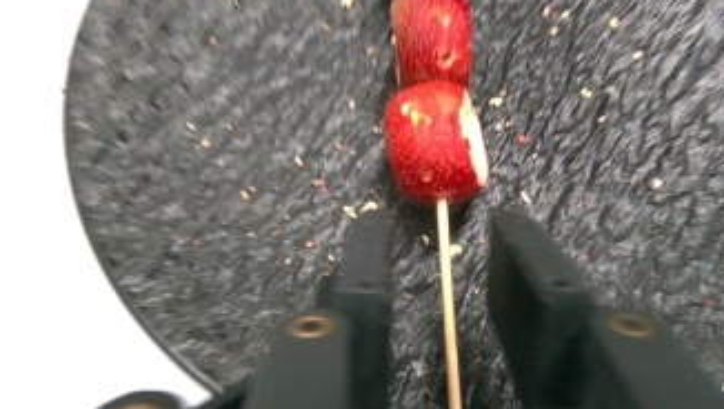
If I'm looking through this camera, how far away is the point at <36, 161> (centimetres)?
14.8 cm.
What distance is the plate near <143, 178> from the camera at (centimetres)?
12.6 cm.
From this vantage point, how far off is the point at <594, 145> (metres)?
0.142 m.
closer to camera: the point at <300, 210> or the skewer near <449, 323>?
The skewer near <449, 323>.
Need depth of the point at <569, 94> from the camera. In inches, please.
5.9 in.
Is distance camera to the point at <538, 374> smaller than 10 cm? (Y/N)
Y.
